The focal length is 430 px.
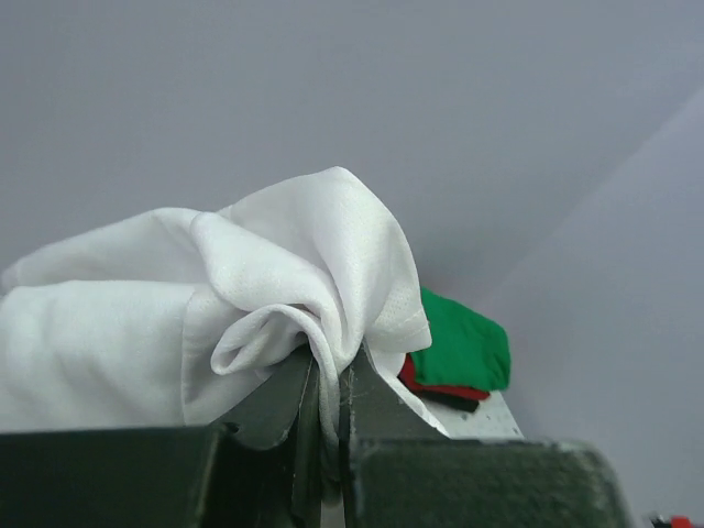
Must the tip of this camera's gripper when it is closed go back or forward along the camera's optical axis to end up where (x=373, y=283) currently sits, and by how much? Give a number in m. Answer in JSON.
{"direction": "back", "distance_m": 0.025}

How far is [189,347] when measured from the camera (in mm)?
125

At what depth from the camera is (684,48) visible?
65.3 centimetres

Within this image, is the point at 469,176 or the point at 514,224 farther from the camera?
the point at 514,224

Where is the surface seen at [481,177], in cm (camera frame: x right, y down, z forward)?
(20.8, -15.3, 72.8)

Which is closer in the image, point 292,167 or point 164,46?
point 164,46

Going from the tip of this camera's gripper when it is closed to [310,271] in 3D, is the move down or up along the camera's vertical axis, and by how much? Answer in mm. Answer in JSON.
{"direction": "up", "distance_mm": 23}

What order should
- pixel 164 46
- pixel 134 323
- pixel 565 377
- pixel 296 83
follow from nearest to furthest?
pixel 134 323 → pixel 164 46 → pixel 296 83 → pixel 565 377

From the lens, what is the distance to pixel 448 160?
66.8 centimetres

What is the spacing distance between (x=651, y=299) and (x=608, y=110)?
0.349m

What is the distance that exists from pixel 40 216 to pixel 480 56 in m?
0.581

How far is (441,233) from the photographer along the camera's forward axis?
0.814m

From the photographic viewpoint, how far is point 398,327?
144 millimetres

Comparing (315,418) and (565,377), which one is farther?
(565,377)

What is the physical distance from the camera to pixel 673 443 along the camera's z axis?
0.725 meters

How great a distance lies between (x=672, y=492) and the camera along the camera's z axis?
28.32 inches

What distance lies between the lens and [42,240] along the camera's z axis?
540 mm

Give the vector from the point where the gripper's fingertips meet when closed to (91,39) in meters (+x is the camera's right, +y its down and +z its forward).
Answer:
(-0.241, -0.237, 0.246)

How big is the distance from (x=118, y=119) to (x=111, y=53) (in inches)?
2.80

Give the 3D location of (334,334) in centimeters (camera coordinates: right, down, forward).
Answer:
(-0.6, 1.7, 11.0)

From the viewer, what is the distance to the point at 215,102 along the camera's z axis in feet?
1.569

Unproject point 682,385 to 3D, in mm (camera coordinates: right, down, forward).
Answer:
(553, 202, 724)

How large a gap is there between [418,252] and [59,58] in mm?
615

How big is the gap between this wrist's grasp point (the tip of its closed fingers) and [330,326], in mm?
39

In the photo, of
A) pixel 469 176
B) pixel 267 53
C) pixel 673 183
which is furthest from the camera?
pixel 673 183

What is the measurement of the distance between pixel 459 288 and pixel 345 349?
3.070ft

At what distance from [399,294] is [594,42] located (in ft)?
2.074
